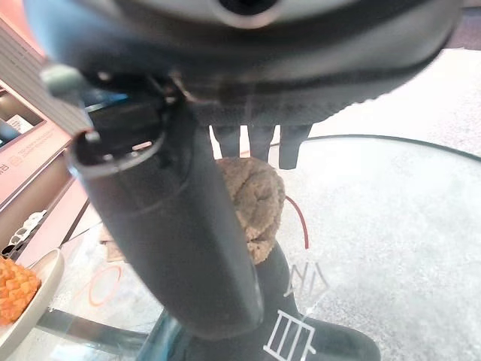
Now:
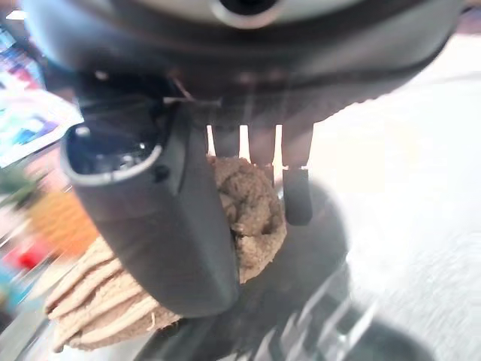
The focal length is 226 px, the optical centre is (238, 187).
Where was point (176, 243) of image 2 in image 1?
on the gripper
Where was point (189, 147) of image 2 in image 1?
on the gripper
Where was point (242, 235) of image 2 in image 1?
moved
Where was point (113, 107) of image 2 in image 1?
on the gripper
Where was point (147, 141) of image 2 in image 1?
on the gripper
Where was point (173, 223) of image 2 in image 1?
on the gripper
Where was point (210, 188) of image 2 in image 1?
moved
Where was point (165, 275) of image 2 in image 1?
on the gripper
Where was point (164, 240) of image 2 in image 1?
on the gripper
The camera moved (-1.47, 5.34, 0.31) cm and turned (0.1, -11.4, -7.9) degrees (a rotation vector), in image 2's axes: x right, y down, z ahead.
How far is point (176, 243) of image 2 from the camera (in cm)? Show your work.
Match in image 1: it moves with the camera, so can't triangulate
Depth ≈ 6.5 cm
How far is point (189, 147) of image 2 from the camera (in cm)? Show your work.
Match in image 1: it moves with the camera, so can't triangulate
Depth ≈ 6.1 cm
